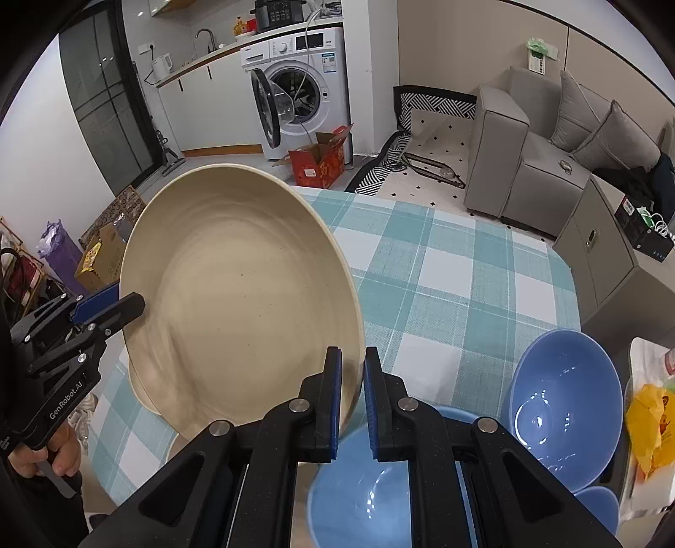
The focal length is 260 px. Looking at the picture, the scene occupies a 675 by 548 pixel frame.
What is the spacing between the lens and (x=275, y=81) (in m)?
1.02

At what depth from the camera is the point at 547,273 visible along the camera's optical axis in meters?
0.34

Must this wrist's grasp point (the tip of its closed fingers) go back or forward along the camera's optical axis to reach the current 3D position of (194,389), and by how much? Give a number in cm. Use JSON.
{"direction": "forward", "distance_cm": 3.3}

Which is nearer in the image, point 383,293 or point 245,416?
point 245,416

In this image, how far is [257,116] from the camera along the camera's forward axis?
4.206 ft

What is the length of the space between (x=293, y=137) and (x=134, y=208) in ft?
3.59

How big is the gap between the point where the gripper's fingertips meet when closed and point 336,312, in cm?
2.7

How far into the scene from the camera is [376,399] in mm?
80

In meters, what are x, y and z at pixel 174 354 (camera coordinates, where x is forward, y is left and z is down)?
(0.163, 0.137, 0.049)

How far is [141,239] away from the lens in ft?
0.47

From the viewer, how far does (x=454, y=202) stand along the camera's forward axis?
1146 mm

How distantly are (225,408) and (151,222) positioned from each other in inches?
5.72

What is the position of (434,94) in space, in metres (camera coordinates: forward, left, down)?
(1.225, -0.538, -1.252)

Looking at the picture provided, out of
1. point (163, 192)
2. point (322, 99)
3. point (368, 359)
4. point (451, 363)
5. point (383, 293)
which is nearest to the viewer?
point (368, 359)

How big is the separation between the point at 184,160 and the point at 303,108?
1501mm

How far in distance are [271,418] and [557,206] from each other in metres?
1.22

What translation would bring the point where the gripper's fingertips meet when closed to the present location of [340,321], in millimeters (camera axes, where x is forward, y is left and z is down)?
(1, 6, -21)

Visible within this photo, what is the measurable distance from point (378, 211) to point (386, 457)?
0.42 meters

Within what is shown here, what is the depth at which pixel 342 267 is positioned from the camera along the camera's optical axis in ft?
0.39

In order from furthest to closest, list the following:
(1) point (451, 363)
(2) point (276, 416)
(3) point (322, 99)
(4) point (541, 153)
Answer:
1. (3) point (322, 99)
2. (4) point (541, 153)
3. (1) point (451, 363)
4. (2) point (276, 416)

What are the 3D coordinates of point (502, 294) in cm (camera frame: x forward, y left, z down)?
(32.8, -21.9, 0.4)

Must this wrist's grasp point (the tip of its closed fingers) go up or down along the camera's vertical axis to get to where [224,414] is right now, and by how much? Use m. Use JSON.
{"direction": "down", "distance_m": 0.053}

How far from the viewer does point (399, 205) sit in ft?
1.47

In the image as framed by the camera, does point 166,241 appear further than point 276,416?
Yes

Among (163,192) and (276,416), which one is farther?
(163,192)

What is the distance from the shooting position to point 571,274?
0.34 m

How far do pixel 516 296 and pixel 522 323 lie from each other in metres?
0.04
